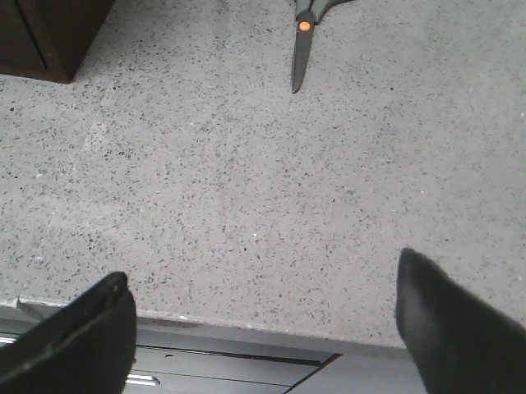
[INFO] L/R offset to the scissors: 4.3 cm to the right
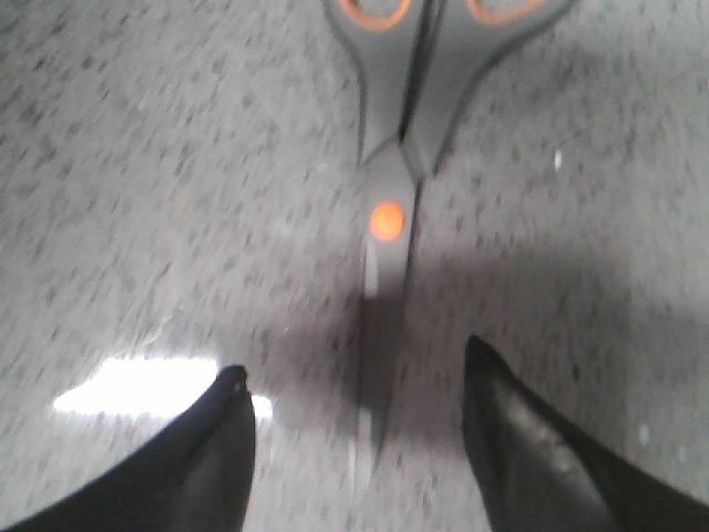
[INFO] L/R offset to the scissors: 1.8 cm to the right
